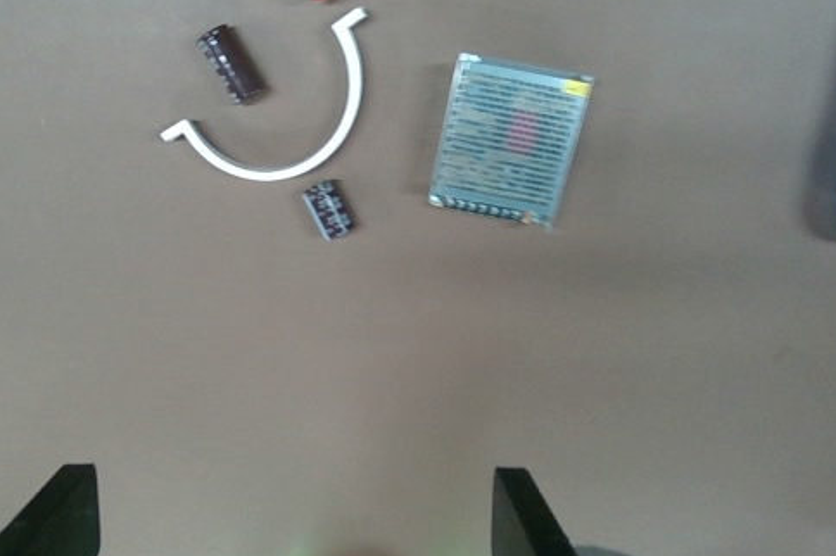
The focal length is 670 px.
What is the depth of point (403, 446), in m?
0.67
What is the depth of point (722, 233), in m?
0.58
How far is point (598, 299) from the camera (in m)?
0.61
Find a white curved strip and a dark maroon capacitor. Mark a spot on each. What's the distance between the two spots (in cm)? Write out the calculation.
White curved strip: at (187, 130), depth ≈ 56.9 cm
Dark maroon capacitor: at (221, 45), depth ≈ 54.7 cm
Gap in the image plane ≈ 7.3 cm
Depth gap = 56.9 − 54.7 = 2.2 cm
Total distance = √(gap in the image plane² + depth gap²) = √(7.3² + 2.2²) = 7.6 cm
